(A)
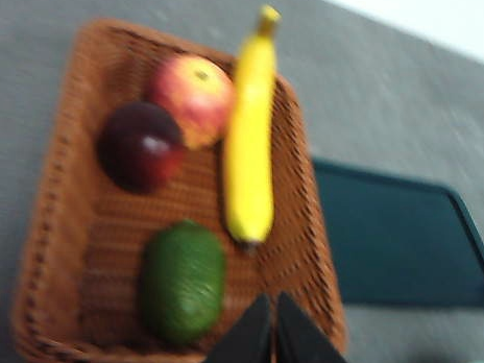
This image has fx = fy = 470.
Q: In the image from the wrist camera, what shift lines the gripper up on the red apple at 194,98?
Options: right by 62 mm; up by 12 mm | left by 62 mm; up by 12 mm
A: left by 62 mm; up by 12 mm
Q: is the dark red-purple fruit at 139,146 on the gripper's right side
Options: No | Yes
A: No
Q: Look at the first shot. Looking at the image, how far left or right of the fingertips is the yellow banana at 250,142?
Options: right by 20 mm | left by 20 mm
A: left by 20 mm
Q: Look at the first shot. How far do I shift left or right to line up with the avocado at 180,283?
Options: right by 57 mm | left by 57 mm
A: left by 57 mm
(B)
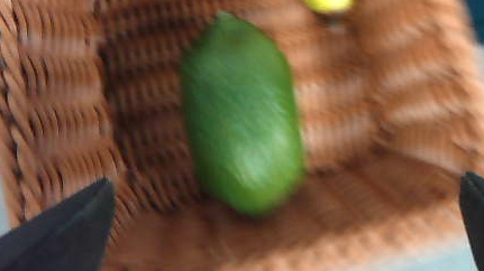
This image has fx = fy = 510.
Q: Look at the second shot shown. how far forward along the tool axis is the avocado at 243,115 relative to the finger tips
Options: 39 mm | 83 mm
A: 83 mm
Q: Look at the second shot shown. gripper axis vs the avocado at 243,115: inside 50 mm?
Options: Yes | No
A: Yes
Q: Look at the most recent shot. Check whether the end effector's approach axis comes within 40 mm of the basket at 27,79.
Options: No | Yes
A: No
